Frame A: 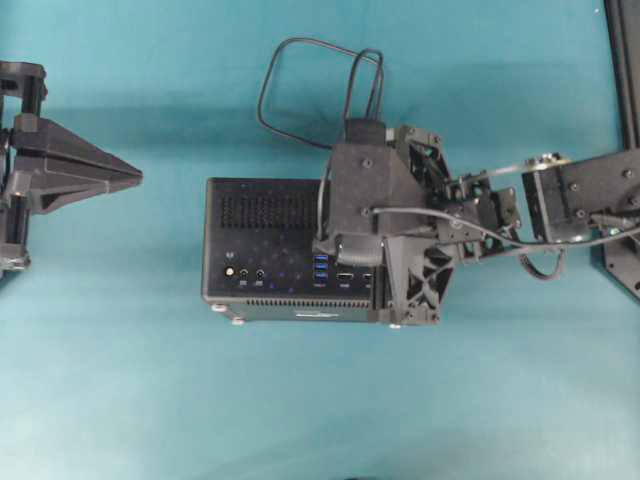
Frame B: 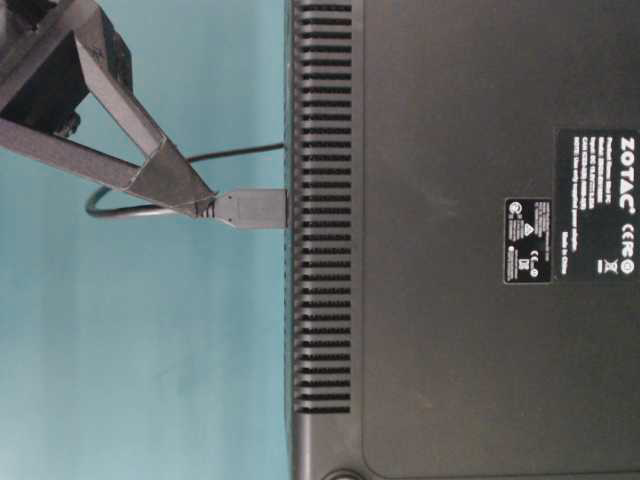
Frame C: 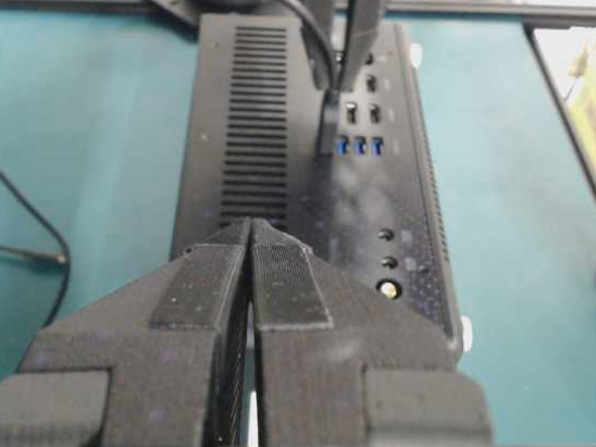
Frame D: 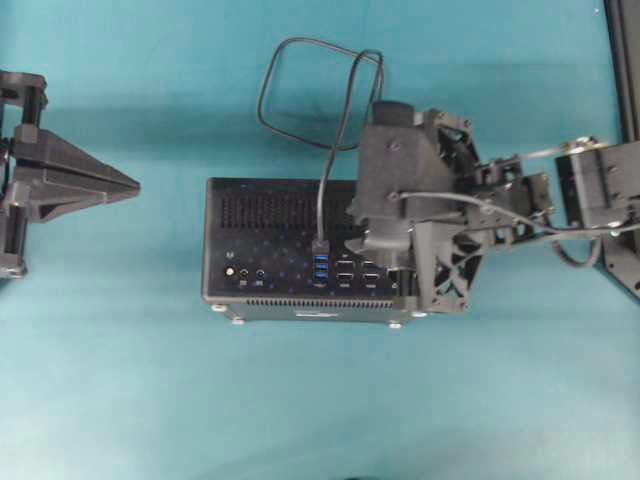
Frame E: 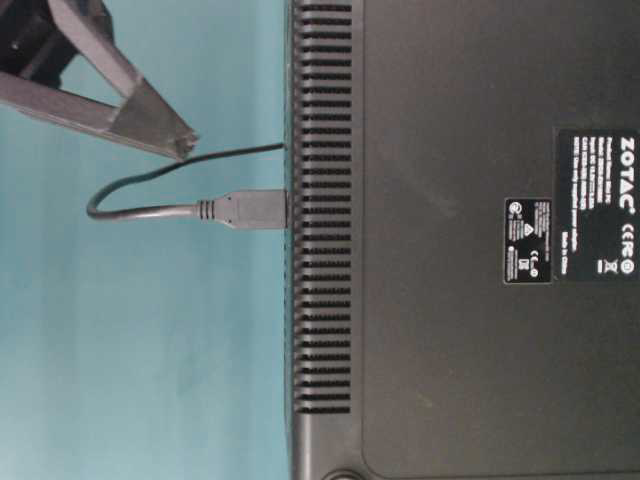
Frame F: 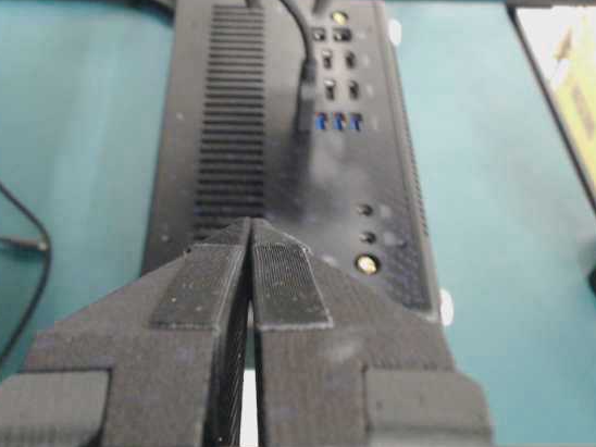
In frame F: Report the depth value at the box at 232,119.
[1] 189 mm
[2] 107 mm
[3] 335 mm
3
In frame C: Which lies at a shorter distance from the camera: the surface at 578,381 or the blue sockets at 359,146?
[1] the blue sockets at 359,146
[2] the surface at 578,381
1
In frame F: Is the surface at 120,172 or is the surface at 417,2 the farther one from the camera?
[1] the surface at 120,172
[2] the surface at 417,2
2
